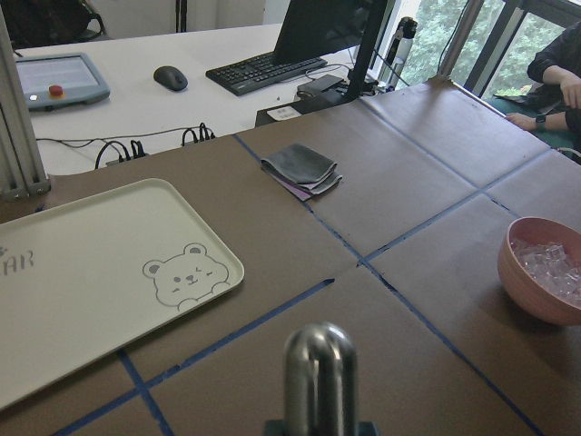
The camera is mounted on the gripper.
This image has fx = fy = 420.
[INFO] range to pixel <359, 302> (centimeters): 55.3
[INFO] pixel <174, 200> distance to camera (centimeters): 62.5
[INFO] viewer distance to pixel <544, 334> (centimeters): 56.9
